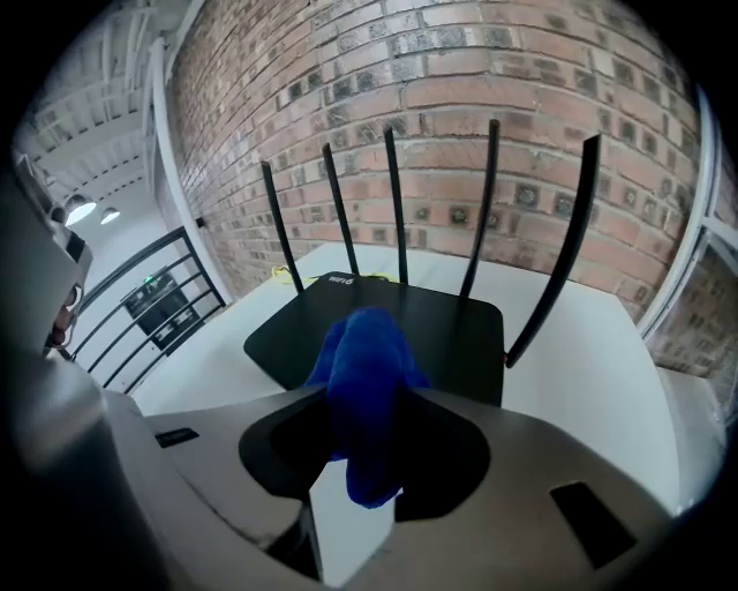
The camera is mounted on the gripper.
Locate a router with one point.
(461,330)
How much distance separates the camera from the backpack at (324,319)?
backpack not found
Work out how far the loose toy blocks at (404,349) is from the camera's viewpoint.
not in the image
